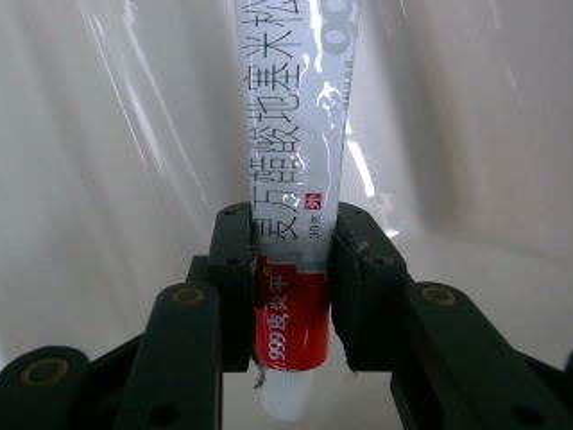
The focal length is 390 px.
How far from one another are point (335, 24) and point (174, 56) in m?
0.140

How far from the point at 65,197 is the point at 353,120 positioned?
156 mm

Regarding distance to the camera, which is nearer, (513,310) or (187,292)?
(187,292)

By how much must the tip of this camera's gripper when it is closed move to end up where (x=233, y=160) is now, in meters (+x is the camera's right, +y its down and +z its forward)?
(-0.028, -0.035, 0.089)

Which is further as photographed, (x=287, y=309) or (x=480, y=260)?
(x=480, y=260)

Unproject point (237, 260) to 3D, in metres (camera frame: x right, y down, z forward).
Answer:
(-0.010, 0.009, 0.078)

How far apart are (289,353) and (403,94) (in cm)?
15.1

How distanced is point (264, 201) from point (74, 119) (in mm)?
155

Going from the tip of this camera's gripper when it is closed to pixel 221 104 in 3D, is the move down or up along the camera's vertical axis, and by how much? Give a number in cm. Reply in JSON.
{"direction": "up", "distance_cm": 6.3}

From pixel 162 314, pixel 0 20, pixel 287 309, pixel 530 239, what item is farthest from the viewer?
pixel 530 239

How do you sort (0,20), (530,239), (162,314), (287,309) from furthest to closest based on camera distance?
(530,239) → (0,20) → (287,309) → (162,314)

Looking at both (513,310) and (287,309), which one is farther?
(513,310)

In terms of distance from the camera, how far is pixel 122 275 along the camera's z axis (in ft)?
0.680

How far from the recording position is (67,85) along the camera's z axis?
0.190 meters

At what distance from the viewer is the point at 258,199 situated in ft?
0.290

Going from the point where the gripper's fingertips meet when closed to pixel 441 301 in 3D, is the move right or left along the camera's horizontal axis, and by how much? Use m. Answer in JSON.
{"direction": "right", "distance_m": 0.027}

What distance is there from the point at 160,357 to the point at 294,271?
0.043 meters

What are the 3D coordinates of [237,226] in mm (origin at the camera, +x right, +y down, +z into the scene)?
(-12, 3, 91)

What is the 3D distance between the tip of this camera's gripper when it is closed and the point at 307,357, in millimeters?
33

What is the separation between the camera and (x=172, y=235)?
207 mm

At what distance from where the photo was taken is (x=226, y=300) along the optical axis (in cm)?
7.7

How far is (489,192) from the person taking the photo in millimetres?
211

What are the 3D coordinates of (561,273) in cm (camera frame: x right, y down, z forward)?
(14.8, 3.2, 22.1)

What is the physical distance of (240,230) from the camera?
0.293ft

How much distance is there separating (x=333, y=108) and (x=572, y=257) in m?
0.204

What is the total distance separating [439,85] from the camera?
20.0 centimetres

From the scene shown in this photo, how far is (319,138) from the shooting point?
0.084 m
